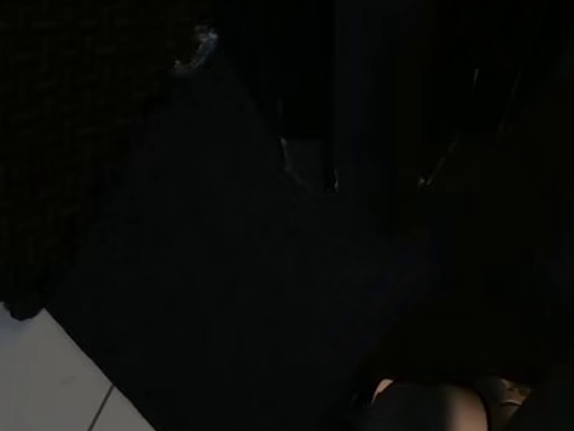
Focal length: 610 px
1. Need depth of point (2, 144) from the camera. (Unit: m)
0.506 m
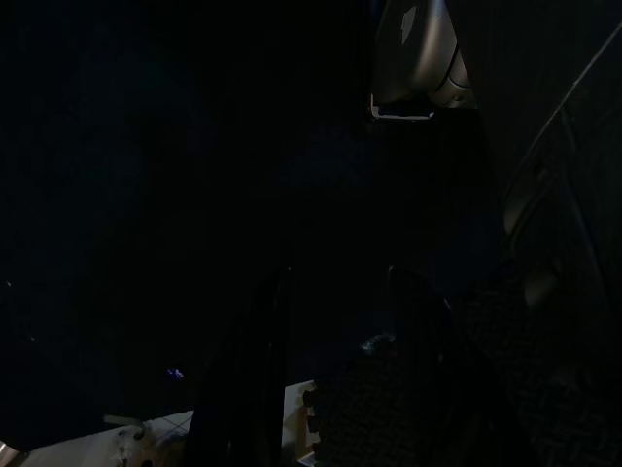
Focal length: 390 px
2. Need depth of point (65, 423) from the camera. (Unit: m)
0.925 m
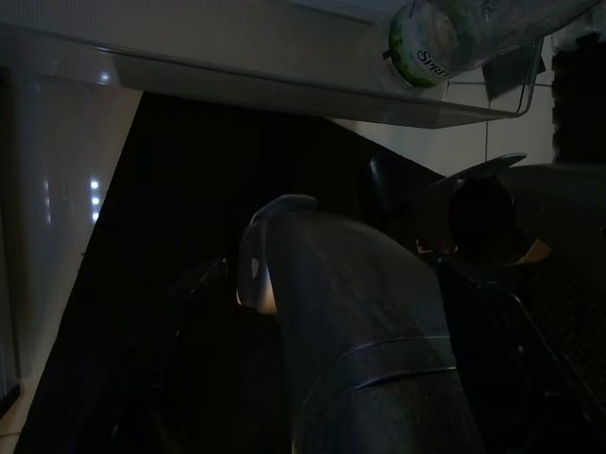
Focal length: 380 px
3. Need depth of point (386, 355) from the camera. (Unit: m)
0.113 m
